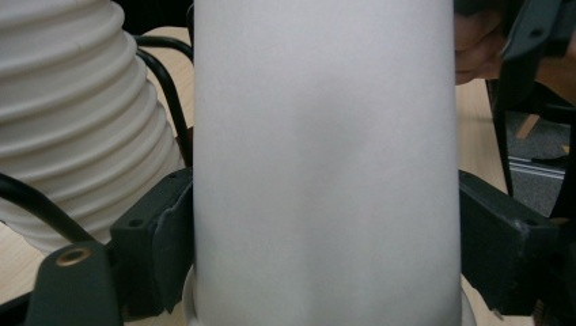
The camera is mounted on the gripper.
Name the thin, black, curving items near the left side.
Black cables
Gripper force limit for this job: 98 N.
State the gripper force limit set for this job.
98 N
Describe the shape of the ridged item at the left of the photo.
It is rounded, with a series of horizontal ridges, and it narrows toward the bottom.
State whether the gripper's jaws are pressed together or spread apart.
The jaws are spread apart, one on each side of the smooth white object.
Next: point (61,40) or point (457,53), which is closer to the camera?
point (61,40)
Tell me if the spot at pixel (322,163) is nearer to the camera than 3 centimeters. (yes/no)
no
